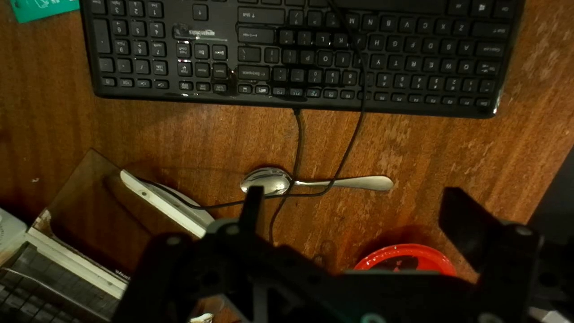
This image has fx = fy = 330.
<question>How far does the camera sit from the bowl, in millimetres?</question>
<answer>The bowl sits about 437 millimetres away.</answer>
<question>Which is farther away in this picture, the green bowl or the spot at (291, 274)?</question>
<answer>I don't see the green bowl anywhere in the frame.</answer>
